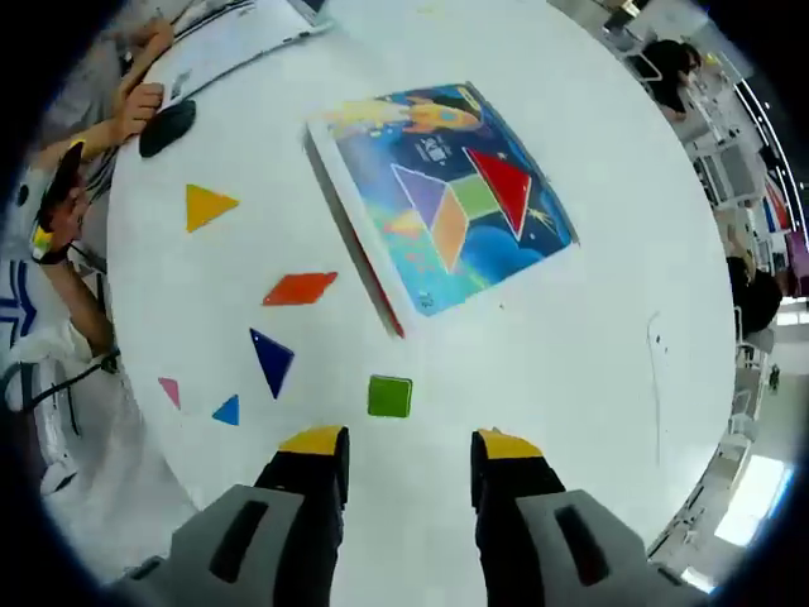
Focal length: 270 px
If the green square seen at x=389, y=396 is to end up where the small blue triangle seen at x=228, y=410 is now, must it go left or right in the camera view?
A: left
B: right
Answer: A
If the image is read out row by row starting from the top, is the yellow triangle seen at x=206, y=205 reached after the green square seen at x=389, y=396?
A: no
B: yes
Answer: A
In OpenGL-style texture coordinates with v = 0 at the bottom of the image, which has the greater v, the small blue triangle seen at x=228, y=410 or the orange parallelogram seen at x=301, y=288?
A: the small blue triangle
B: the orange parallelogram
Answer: B
